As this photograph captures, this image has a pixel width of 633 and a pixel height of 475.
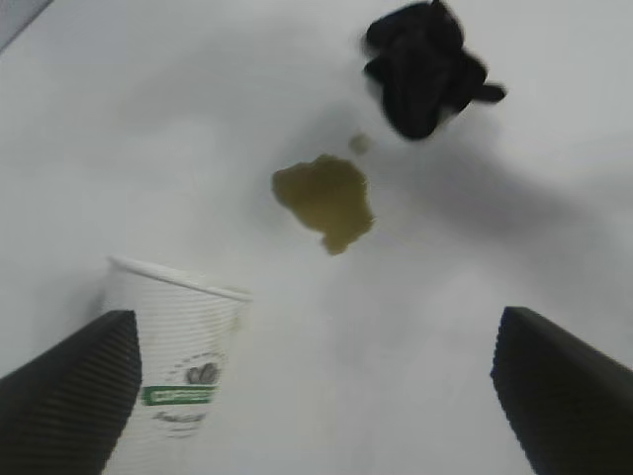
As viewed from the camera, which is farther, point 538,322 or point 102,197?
point 102,197

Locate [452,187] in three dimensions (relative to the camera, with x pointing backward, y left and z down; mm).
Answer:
(-384, -97, -28)

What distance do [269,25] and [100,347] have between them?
377mm

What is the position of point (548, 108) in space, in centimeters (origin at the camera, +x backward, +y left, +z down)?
(-39.4, -17.3, -8.9)

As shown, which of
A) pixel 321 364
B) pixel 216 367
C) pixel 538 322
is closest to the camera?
pixel 538 322

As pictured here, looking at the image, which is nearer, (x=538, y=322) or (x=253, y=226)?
(x=538, y=322)

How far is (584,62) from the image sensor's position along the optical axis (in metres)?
0.403

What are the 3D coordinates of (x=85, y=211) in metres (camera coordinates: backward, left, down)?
(-0.385, 0.178, -0.010)

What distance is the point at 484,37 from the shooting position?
40.7 cm

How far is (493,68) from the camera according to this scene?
0.403 meters

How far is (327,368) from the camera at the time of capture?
0.356 meters

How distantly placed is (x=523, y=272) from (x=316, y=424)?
0.598ft

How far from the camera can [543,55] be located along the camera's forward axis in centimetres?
40.4

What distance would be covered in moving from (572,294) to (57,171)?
1.287 feet

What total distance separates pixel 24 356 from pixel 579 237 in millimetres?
401

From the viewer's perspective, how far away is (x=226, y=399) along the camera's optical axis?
0.350 meters

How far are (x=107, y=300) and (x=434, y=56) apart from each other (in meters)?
0.264

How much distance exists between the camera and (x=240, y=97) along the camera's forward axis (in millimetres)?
411

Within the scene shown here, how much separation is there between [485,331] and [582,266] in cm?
8.5

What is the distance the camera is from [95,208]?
386mm

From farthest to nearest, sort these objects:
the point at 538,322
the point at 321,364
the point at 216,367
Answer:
the point at 321,364
the point at 216,367
the point at 538,322

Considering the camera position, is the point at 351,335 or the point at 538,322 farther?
the point at 351,335

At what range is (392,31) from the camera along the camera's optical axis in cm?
37.7
